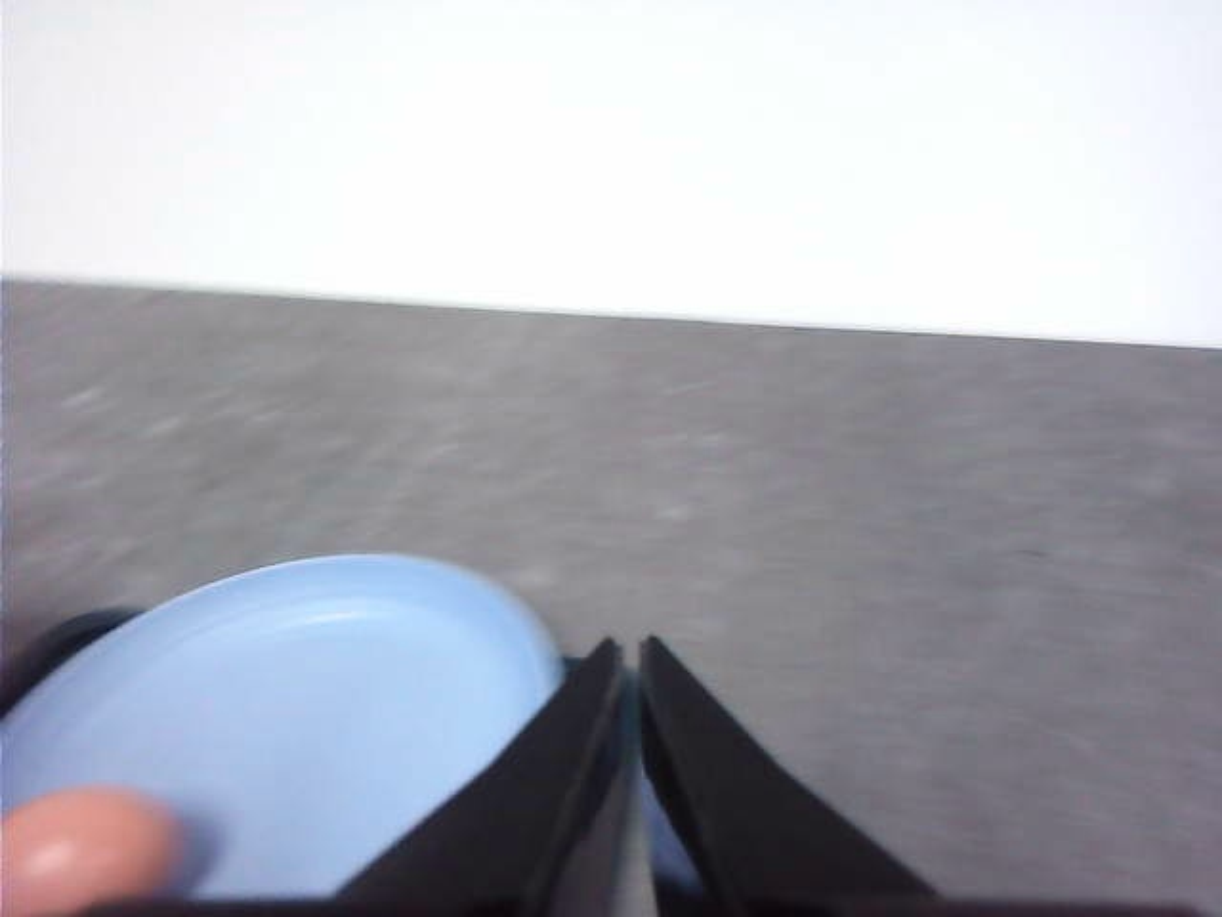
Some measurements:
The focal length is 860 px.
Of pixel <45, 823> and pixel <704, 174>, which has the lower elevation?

pixel <45, 823>

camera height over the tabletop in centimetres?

27.6

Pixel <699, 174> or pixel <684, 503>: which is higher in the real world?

pixel <699, 174>

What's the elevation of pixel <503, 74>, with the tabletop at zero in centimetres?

17.9

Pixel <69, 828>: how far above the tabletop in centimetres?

4.6

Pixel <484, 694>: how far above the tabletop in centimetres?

1.5

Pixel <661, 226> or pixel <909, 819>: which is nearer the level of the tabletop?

pixel <909, 819>

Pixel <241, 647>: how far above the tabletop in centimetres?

1.6

